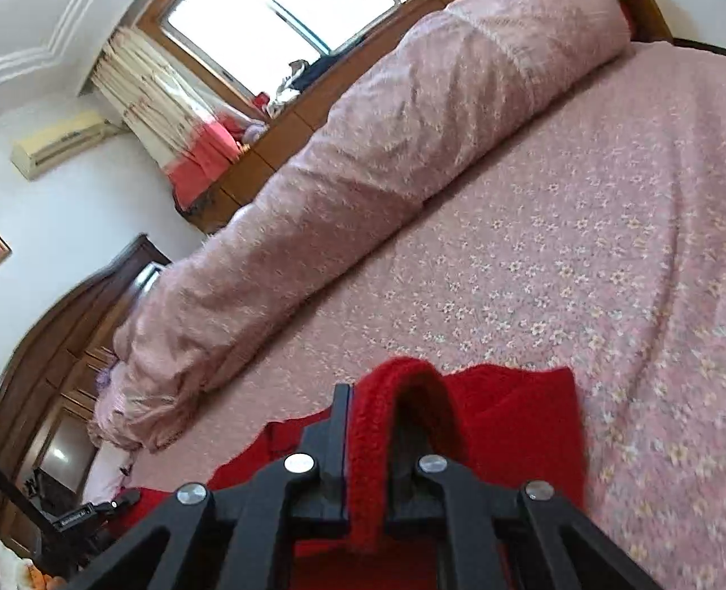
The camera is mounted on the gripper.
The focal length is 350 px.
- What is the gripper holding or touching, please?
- A red cloth
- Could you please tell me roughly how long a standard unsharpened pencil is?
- About 19 centimetres
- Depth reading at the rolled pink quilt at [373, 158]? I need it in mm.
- About 408mm
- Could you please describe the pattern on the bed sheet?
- The sheet has a pattern of small, pale flowers on a pink background.
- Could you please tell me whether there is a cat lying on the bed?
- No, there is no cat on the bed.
